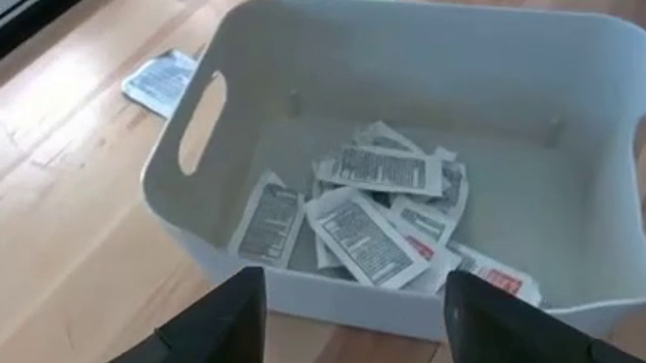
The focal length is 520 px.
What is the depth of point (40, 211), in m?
0.299
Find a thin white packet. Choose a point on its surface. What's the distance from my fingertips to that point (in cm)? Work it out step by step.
Where the fingertips would meet: pixel (365, 300), depth ≈ 11.0 cm
Thin white packet: pixel (265, 236), depth ≈ 27.3 cm
Forward = object depth − fingertip depth = 27.3 − 11.0 = 16.3 cm
Right of the fingertips ≈ -3.7 cm
Down from the fingertips ≈ -0.5 cm
Total distance = √(forward² + right² + down²) = √(16.3² + (-3.7)² + (-0.5)²) = 16.7 cm
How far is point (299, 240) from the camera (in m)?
0.270
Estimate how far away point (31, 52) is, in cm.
38.0
